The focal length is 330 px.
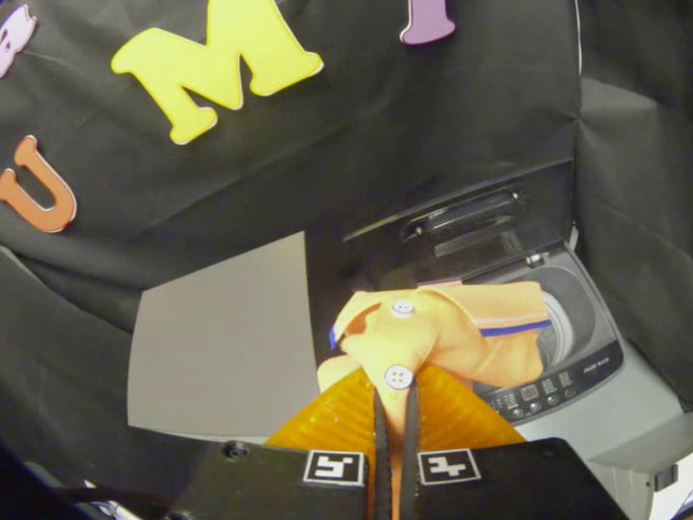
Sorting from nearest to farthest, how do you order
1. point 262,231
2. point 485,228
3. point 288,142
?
point 485,228, point 288,142, point 262,231

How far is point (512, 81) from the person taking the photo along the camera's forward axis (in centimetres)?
61.0

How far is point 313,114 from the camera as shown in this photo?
636 mm

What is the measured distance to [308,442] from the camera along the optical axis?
0.267 feet

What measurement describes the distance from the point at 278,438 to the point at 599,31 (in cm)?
85.4

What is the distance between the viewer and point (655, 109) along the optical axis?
0.365 metres

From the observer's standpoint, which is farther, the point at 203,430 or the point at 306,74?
the point at 306,74

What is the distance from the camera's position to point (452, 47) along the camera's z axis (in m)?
0.564

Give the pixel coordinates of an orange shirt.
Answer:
[452, 336]

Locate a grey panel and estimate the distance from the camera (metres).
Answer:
(223,351), 0.396 metres

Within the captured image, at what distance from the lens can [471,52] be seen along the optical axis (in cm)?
57.3

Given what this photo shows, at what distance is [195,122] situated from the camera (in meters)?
0.561

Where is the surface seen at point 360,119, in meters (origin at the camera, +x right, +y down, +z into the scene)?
(0.022, -0.370, 0.688)

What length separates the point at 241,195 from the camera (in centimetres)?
77.3

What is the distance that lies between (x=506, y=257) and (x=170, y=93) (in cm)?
72.2

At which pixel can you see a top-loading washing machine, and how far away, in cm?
(583, 372), 39.5 cm

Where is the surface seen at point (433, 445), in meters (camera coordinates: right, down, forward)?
(0.022, 0.063, 0.078)

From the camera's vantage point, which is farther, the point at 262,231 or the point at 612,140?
the point at 262,231

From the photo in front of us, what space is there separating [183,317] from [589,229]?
1077 mm

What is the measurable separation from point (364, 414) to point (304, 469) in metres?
0.040
